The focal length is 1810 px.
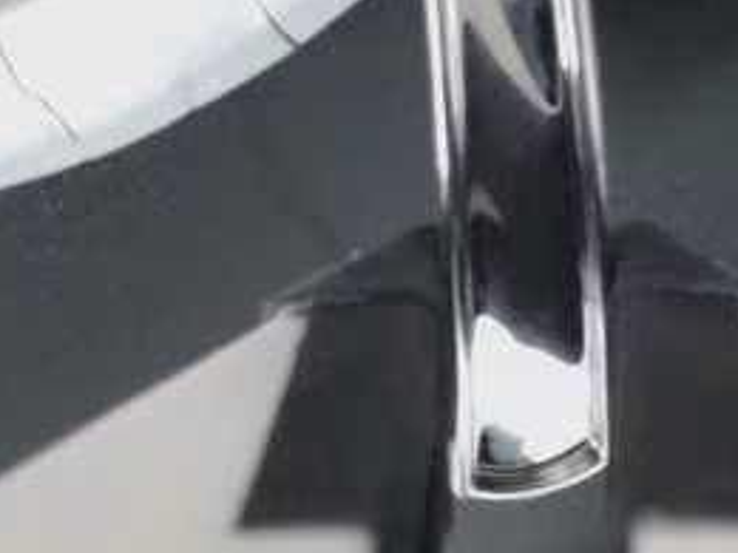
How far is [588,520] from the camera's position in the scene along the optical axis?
0.206 m

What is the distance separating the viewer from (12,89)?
0.603 ft

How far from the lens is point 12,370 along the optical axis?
0.214 metres

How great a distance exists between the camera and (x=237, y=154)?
190mm

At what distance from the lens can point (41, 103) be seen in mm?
184

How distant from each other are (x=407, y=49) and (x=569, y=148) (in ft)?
0.191

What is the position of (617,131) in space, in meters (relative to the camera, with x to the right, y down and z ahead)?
(0.025, -0.014, 0.179)

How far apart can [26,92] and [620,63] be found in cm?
5.9

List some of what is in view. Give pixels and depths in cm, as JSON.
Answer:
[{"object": "plate", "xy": [38, 7], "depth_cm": 17.9}, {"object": "fork", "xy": [518, 92], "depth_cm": 12.1}]

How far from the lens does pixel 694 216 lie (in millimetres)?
181

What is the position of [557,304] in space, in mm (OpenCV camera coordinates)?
(13, 2, 125)

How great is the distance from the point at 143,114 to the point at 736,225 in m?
0.060

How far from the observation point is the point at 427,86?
0.592ft

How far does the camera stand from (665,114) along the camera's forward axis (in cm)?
17.6
